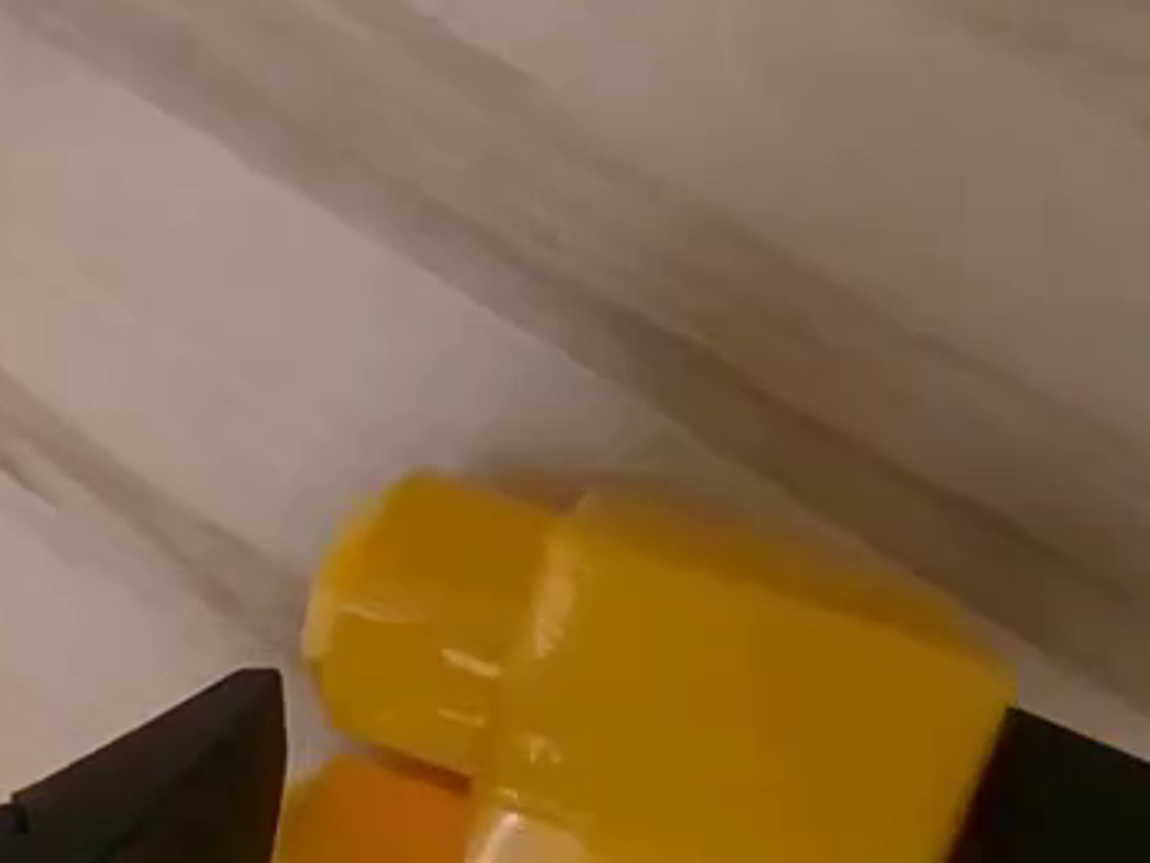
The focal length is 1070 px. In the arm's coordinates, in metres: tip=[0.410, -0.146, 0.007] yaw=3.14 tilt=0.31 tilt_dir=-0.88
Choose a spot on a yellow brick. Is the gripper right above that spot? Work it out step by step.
Yellow brick: at (673, 775)
Spot straight below the gripper: (598, 726)
Gap right in the image ≈ 0.009 m
Gap up in the image ≈ 0.003 m
Image right, in the arm's axes = (cos(yaw), sin(yaw)) = (cos(3.14), sin(3.14)) = (-1.000, 0.002)
Image up, in the arm's axes = (-sin(yaw), cos(yaw)) = (-0.002, -1.000)
Move = gap right × image right + gap up × image up = 0.009 × (-1.000, 0.002) + 0.003 × (-0.002, -1.000) = (-0.009, -0.003) m
New position = tip + move = (0.410, -0.146) + (-0.009, -0.003) = (0.401, -0.149) m
Length of the move = √((-0.009)² + (-0.003)²) = 0.009 m
Lined up (within 0.02 m)? 0.009 < 0.02, so yes
